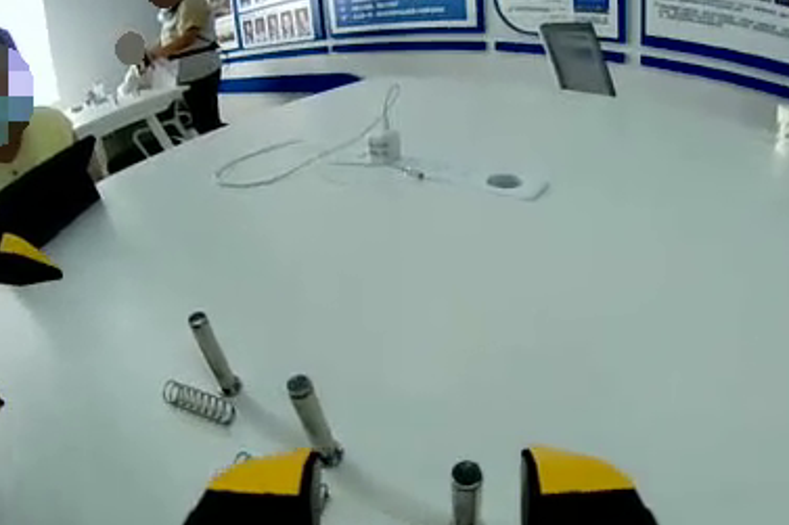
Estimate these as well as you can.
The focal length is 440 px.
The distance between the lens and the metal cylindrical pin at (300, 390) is 0.176 meters.
